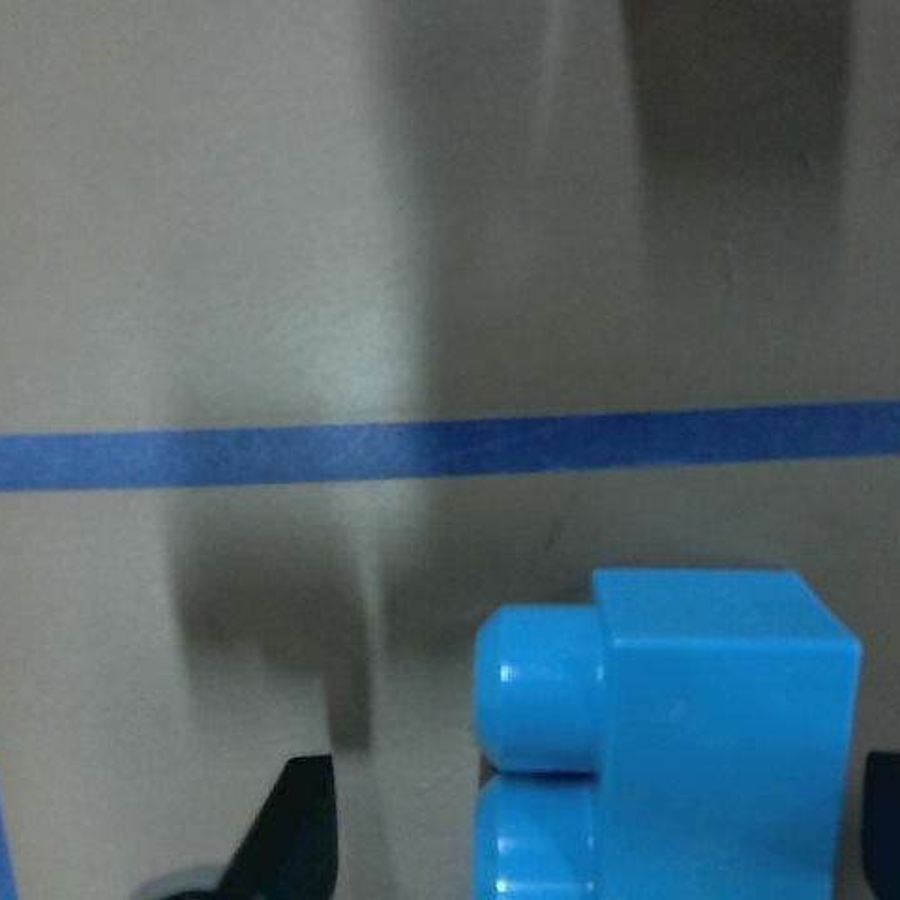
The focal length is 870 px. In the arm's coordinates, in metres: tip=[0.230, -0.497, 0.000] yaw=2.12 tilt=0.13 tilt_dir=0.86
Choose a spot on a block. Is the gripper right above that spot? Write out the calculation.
Block: at (681, 750)
Going straight down, the gripper lands at: (602, 764)
Offset right in the image ≈ 0.008 m
Offset up in the image ≈ 0.022 m
Image right, in the arm's axes = (cos(yaw), sin(yaw)) = (cos(2.12), sin(2.12)) = (-0.522, 0.853)
Image up, in the arm's axes = (-sin(yaw), cos(yaw)) = (-0.853, -0.522)
Move = offset right · image right + offset up · image up = 0.008 · (-0.522, 0.853) + 0.022 · (-0.853, -0.522) = (-0.023, -0.005) m
Goal = tip + move = (0.230, -0.497) + (-0.023, -0.005) = (0.207, -0.502) m
Distance to move = √((-0.023)² + (-0.005)²) = 0.024 m
Lined up (within 0.02 m)? 0.024 ≥ 0.02, so no
